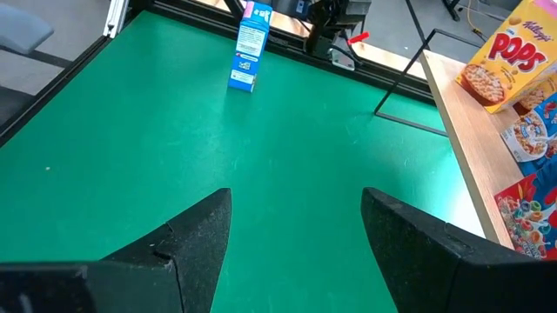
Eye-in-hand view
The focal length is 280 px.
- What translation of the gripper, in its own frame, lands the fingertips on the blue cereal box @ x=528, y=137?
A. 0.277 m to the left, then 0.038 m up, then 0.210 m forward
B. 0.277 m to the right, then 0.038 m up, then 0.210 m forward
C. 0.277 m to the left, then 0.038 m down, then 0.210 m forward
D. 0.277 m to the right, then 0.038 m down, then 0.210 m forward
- D
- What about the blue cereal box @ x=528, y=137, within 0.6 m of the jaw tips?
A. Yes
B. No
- A
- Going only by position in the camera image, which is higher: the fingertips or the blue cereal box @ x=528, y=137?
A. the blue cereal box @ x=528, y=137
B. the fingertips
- A
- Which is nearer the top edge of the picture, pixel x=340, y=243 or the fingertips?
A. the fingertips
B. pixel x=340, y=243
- A
